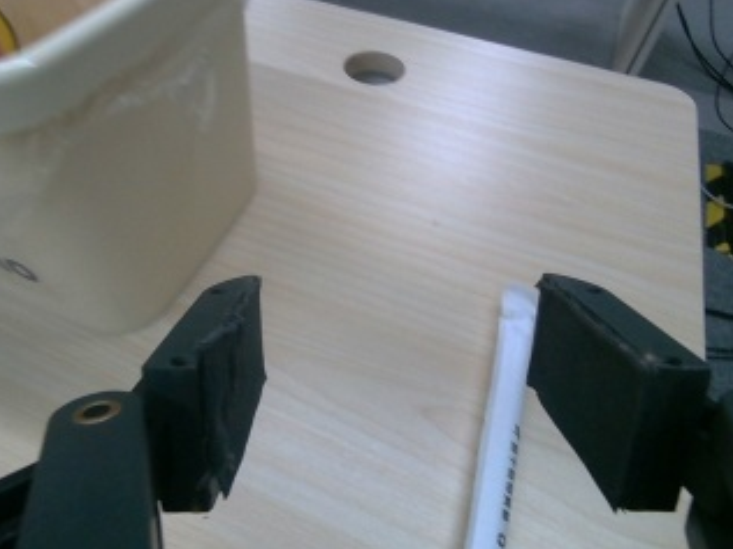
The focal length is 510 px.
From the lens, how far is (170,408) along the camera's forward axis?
0.069m

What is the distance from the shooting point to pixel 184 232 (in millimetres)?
250

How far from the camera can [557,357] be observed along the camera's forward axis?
0.294 ft

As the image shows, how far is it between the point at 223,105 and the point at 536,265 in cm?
19.2

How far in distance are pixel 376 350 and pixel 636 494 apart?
0.186m

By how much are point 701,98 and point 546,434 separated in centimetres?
175.4

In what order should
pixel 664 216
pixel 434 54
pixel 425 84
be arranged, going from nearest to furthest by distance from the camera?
pixel 664 216
pixel 425 84
pixel 434 54

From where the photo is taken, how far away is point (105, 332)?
0.814 ft

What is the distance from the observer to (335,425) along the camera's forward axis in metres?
0.232

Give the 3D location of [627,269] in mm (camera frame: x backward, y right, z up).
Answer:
(-298, 152, 3)

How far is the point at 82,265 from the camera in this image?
205mm

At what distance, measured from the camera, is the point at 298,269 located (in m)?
0.282

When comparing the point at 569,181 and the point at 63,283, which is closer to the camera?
the point at 63,283

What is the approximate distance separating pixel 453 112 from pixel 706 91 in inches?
64.60

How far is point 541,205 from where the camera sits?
325mm

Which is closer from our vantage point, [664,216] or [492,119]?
[664,216]

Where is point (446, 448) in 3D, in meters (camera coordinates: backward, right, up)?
(-0.230, 0.036, -0.079)
